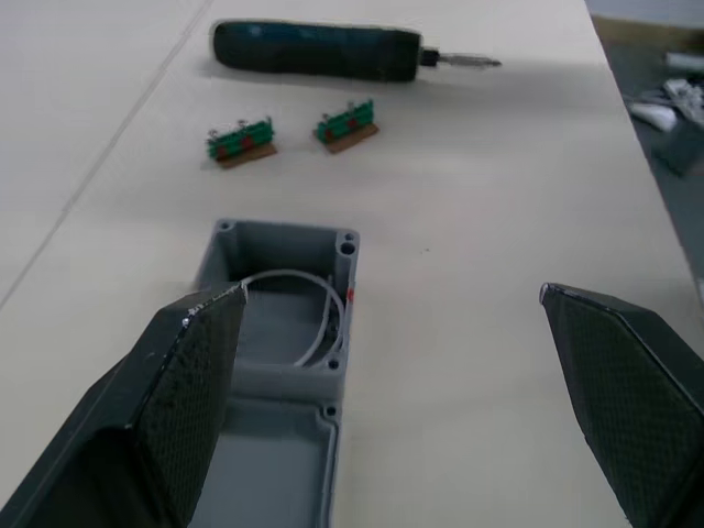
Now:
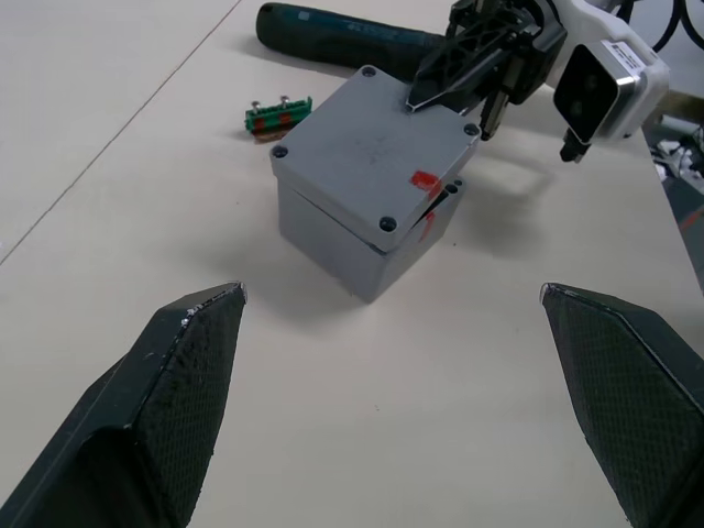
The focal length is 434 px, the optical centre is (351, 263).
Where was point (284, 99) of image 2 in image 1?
[242, 123]
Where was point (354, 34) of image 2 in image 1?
[309, 42]
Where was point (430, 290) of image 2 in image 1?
[400, 297]
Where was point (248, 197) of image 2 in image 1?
hidden
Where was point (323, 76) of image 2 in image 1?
[285, 87]
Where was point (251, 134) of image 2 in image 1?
[216, 162]
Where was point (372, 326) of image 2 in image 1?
hidden
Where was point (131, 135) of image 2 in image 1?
[102, 180]
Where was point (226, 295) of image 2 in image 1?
on the gripper
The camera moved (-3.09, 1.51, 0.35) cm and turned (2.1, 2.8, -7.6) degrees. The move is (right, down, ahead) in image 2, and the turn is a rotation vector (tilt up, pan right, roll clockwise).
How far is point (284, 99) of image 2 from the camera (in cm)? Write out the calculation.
Match in image 1: (242, 123)
Lens distortion: small
Without the rotation = (242, 123) rotated by (-2.1, -2.8, 7.6) degrees = (239, 124)
Parallax in x = 239 - 284 = -45 px
Pixels from centre = 239 - 351 = -112 px
Depth = (focal length × move right - pixels from centre × move ahead) / parallax = (434 × (-3.09) - (-112) × 0.35) / (-45) = (-1341.06 - (-39.2)) / (-45) = -1301.86 / (-45) = 28.9 cm
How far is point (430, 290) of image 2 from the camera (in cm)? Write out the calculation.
Match in image 1: (400, 297)
Lens distortion: small
Without the rotation = (400, 297) rotated by (-2.1, -2.8, 7.6) degrees = (373, 318)
Parallax in x = 373 - 430 = -57 px
Pixels from centre = 373 - 351 = 22 px
Depth = (focal length × move right - pixels from centre × move ahead) / parallax = (434 × (-3.09) - 22 × 0.35) / (-57) = (-1341.06 - 7.7) / (-57) = -1348.76 / (-57) = 23.7 cm
